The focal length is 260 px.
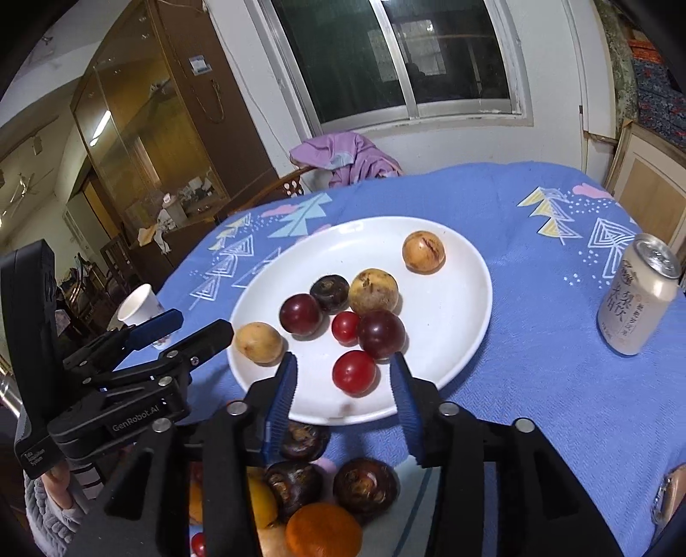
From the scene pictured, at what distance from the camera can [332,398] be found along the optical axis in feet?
0.64

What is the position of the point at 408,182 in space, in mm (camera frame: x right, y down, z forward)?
(115, -197, 438)

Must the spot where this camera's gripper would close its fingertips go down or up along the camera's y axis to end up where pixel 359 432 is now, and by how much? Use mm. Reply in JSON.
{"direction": "down", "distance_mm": 69}

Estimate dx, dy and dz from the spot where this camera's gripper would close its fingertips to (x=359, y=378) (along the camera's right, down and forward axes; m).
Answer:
(0.010, 0.025, 0.052)

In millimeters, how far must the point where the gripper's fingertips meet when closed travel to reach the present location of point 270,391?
53

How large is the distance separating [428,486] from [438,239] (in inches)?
8.73

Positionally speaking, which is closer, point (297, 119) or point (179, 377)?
point (179, 377)

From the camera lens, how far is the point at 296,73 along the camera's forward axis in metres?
1.03

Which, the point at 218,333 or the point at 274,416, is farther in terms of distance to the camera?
the point at 218,333

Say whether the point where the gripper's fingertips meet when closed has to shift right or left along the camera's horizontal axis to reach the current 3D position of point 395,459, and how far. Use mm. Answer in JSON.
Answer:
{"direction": "right", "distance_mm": 34}

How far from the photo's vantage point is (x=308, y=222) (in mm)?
442

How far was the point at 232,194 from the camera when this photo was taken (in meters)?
1.09

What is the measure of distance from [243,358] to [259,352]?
0.076ft

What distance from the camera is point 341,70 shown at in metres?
1.00

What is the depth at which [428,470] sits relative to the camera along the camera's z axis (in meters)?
0.14

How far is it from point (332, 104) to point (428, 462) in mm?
1541

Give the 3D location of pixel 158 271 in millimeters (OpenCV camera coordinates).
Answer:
(-1203, -131, 1394)

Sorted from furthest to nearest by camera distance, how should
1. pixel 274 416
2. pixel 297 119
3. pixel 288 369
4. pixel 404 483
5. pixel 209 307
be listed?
1. pixel 297 119
2. pixel 209 307
3. pixel 404 483
4. pixel 288 369
5. pixel 274 416

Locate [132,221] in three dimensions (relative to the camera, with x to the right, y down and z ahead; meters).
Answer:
(-1.555, -0.520, 1.422)

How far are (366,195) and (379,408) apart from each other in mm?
379

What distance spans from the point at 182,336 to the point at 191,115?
3.346 ft

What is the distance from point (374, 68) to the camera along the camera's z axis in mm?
957

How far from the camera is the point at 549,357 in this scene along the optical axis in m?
0.16

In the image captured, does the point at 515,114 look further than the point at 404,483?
Yes

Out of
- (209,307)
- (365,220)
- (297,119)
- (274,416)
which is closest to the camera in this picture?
(274,416)

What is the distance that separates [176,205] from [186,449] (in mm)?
1413

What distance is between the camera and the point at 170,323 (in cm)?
19.2
